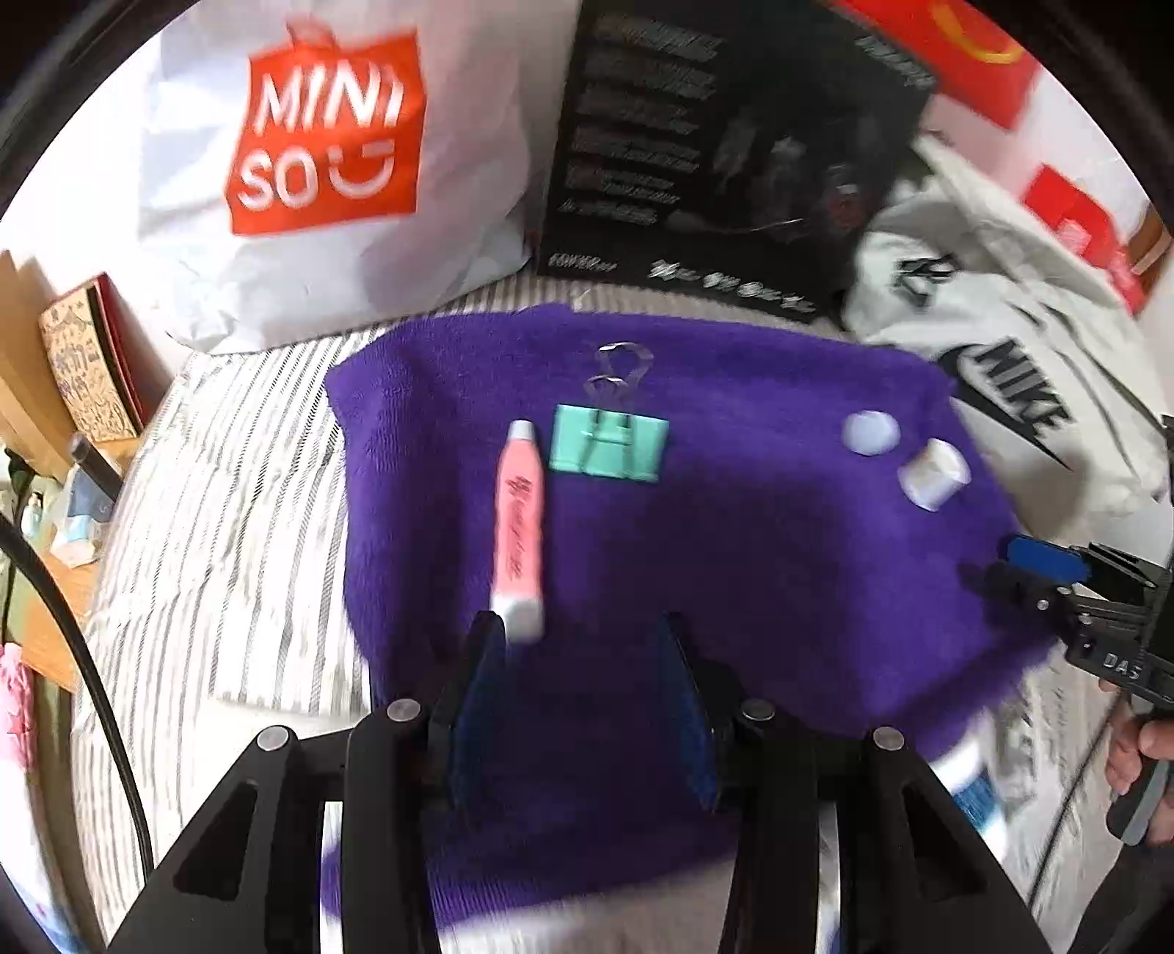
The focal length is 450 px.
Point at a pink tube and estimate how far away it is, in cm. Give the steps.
Pixel: (519, 532)
Edge pixels: (494, 532), (542, 532)
Size in the image = 542 - 494 = 48 px
True size ~ 1.7 cm
Depth = focal length * true size / size in the image = 450 * 1.7 / 48 = 15.9 cm
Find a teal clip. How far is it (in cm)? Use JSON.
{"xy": [610, 444], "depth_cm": 17.6}
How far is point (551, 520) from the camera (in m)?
0.170
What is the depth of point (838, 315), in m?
0.301
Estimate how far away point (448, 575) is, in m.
0.149
